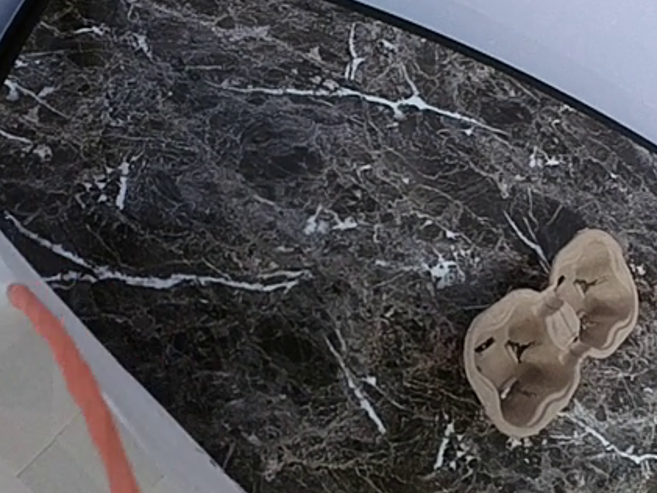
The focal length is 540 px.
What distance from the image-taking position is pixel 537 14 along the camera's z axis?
0.495 meters

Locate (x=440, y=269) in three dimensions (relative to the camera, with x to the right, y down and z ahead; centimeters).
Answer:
(9.5, 1.9, 44.5)

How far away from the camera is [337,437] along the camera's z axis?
14.86 inches

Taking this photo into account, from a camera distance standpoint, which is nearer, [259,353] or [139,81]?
[259,353]

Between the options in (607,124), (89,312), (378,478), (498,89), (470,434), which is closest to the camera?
(89,312)

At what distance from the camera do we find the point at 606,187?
1.779ft

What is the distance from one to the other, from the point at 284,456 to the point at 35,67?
0.372 metres

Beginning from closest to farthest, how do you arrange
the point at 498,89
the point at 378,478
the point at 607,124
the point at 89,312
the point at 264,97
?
the point at 89,312
the point at 378,478
the point at 264,97
the point at 498,89
the point at 607,124

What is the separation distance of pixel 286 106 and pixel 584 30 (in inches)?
13.08

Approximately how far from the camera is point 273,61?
45.5cm

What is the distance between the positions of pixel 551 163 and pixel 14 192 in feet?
1.642

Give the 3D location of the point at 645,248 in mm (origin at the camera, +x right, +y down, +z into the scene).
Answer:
(361, 0, 538)

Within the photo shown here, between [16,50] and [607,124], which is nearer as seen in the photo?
[16,50]

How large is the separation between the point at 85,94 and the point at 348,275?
26.0 cm

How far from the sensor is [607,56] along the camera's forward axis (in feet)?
1.701

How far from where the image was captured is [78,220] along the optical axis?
0.365 m

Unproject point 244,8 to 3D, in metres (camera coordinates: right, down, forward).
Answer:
(-0.076, -0.223, 0.464)

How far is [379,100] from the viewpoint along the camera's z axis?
18.75 inches

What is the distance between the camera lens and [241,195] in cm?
41.0

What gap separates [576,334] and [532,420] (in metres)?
0.085

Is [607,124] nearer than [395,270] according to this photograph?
No

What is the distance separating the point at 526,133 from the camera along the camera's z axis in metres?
0.524

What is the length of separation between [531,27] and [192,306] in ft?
1.448
